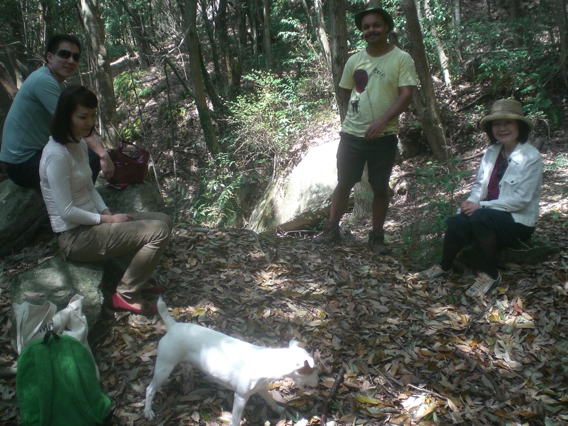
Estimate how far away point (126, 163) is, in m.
3.580
